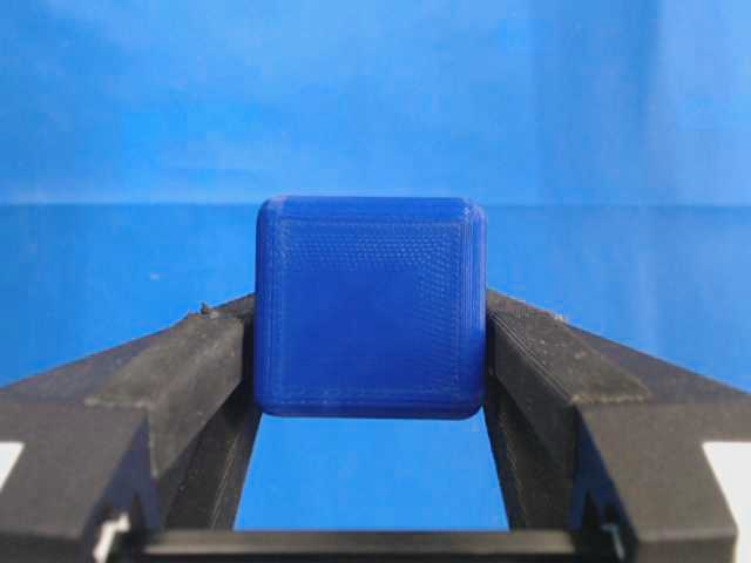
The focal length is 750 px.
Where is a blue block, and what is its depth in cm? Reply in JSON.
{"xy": [369, 329], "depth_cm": 13.6}
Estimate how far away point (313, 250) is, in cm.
13.7
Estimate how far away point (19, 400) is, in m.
0.096
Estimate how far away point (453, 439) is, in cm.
38.2
